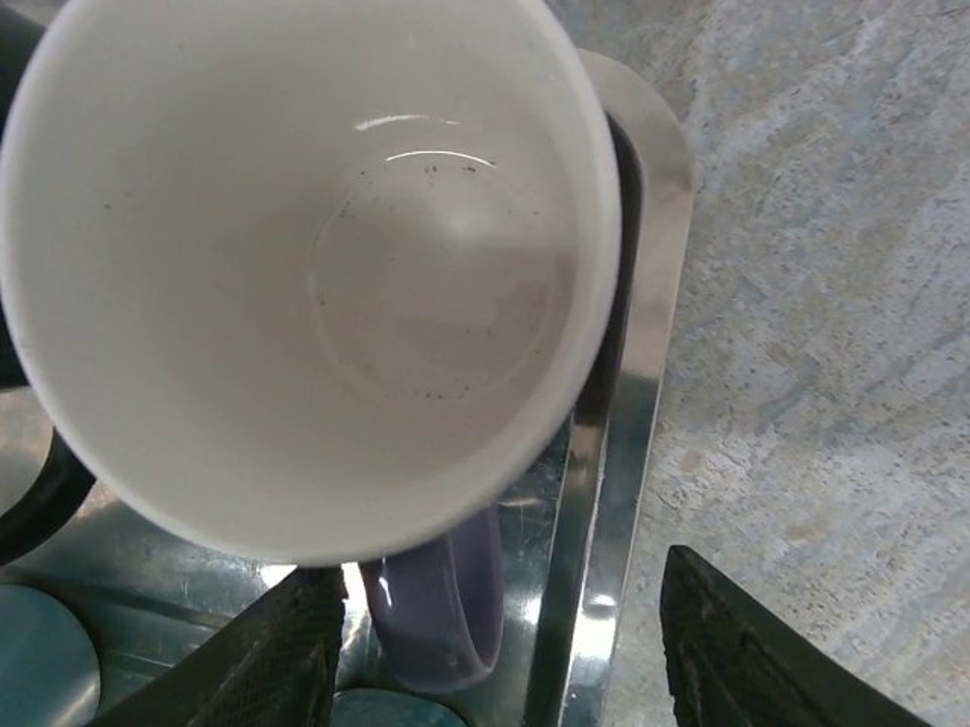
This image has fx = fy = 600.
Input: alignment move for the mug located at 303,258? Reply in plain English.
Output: The in-plane displacement between the gripper axis and the mug located at 303,258 amounts to 5 cm to the left and 4 cm up.
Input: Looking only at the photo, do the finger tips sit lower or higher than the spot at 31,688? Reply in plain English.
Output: The finger tips are higher in the photo.
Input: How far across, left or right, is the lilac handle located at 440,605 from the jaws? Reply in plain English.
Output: The off-center distance of the lilac handle located at 440,605 from the gripper centerline is 1 cm to the left.
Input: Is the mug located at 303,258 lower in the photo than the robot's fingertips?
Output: No.
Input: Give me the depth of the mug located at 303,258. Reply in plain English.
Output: The distance between the lens and the mug located at 303,258 is 14 cm.
